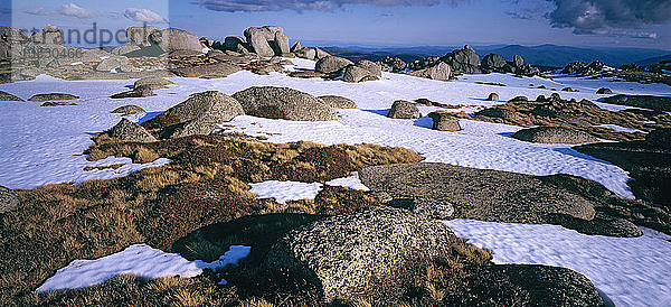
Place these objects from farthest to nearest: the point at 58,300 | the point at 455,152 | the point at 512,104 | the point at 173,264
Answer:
1. the point at 512,104
2. the point at 455,152
3. the point at 173,264
4. the point at 58,300

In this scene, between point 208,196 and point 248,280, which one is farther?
point 208,196

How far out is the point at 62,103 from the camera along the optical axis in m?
28.9

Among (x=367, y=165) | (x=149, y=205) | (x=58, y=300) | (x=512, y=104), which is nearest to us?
(x=58, y=300)

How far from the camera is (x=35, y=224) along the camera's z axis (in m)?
8.13

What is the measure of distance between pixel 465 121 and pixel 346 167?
25097mm

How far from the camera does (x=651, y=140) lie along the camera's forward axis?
20141 millimetres

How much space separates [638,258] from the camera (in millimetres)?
8562

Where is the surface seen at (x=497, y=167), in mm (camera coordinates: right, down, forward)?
(10412, 901, 17797)

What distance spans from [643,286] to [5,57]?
3829 inches

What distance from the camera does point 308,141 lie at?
1980 centimetres

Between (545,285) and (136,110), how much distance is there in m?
32.1

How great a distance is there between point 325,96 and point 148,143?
2493cm

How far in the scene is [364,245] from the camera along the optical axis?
6246 millimetres

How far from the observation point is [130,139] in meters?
17.6

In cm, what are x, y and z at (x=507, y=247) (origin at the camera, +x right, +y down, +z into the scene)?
(540, 294, 870)

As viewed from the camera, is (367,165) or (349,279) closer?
(349,279)

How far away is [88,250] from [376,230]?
300 inches

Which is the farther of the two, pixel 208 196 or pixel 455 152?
pixel 455 152

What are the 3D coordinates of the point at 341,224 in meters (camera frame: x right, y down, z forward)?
(0.15, 1.74, 6.79)

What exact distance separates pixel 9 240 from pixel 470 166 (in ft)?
66.8

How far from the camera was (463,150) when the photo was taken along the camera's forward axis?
21172 millimetres

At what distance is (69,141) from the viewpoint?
55.2ft
